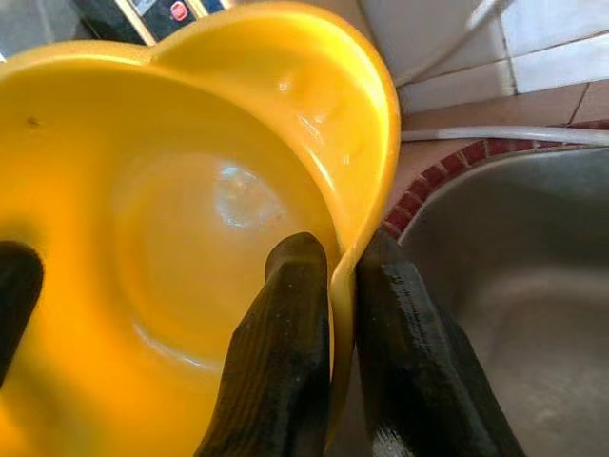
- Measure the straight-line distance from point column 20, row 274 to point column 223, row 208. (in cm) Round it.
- Looks like 6 cm.
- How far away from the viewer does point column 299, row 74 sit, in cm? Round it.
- It's about 8 cm away.
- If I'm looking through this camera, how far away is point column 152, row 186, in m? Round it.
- 0.13 m, roughly.
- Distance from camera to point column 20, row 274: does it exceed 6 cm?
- yes
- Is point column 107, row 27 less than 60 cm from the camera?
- yes
